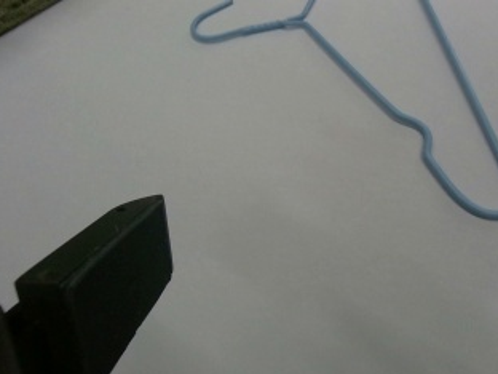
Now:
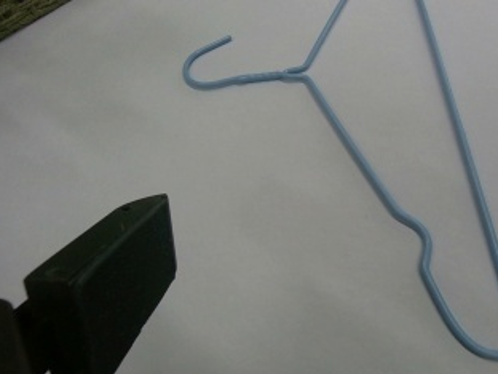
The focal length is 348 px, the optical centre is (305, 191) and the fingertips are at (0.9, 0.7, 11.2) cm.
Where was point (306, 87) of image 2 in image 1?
[306, 32]
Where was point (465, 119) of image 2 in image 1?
[452, 39]
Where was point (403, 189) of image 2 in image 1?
[401, 98]
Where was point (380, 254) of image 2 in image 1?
[385, 150]
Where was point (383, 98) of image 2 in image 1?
[377, 32]
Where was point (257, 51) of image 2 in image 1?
[258, 8]
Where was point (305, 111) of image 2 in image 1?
[306, 49]
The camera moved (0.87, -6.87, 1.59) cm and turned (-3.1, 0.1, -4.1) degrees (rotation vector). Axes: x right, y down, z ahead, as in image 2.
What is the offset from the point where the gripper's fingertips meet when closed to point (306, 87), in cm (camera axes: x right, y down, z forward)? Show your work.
Same point in image 1: (306, 32)
Lens distortion: small
Corrected for the turn = (306, 32) rotated by (3.1, -0.1, 4.1) degrees = (318, 9)
Shift in y = 9 - 87 = -78 px
Pixels from centre = 9 - 191 = -182 px
Depth = (focal length * move down - pixels from centre * move ahead) / shift = (348 * (-6.87) - (-182) * 1.59) / (-78) = (-2390.76 - (-289.38)) / (-78) = -2101.38 / (-78) = 26.9 cm
Right of the camera = (x - centre x) * depth / focal length = (306 - 305) * 26.9 / 348 = 0.1 cm
Down from the camera = (y - centre y) * depth / focal length = (87 - 191) * 26.9 / 348 = -8.0 cm
Offset = (right, down, depth) - fingertips = (0.1, -8.0, 26.9) - (0.9, 0.7, 11.2) = (-0.8, -8.7, 15.7) cm
Would the fingertips close on that exact spot? no
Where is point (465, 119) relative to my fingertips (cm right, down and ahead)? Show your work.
Same point in image 1: (452, 39)
Lens distortion: small
Corrected for the turn = (452, 39) rotated by (3.1, -0.1, 4.1) degrees = (466, 27)
Shift in y = 27 - 119 = -92 px
Pixels from centre = 27 - 191 = -164 px
Depth = (focal length * move down - pixels from centre * move ahead) / shift = (348 * (-6.87) - (-164) * 1.59) / (-92) = (-2390.76 - (-260.76)) / (-92) = -2130 / (-92) = 23.2 cm
Right of the camera = (x - centre x) * depth / focal length = (465 - 305) * 23.2 / 348 = 10.7 cm
Down from the camera = (y - centre y) * depth / focal length = (119 - 191) * 23.2 / 348 = -4.8 cm
Offset = (right, down, depth) - fingertips = (10.7, -4.8, 23.2) - (0.9, 0.7, 11.2) = (9.8, -5.5, 12.0) cm
Would the fingertips close on that exact spot? no
